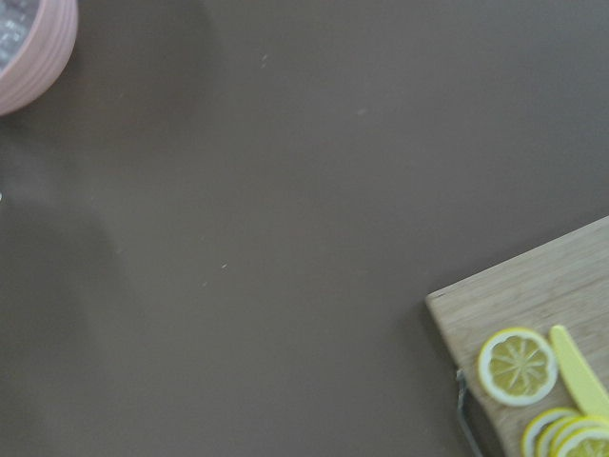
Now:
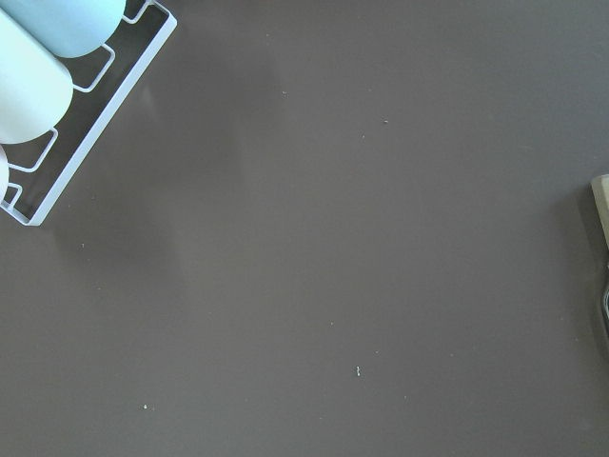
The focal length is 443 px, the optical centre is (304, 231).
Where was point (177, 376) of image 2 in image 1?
out of view
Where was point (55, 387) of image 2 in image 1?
out of view
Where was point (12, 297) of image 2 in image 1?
out of view
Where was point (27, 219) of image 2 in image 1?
out of view
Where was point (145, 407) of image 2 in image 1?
out of view
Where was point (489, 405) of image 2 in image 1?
out of view
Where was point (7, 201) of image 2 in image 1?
out of view
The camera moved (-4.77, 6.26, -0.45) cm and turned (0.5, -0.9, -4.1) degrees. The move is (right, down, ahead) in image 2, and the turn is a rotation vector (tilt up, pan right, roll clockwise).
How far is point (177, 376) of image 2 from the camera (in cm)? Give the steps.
Match in image 1: out of view, so can't triangulate
Estimated depth: about 38.0 cm
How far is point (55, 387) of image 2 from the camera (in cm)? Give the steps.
Match in image 1: out of view, so can't triangulate
Estimated depth: about 39.2 cm
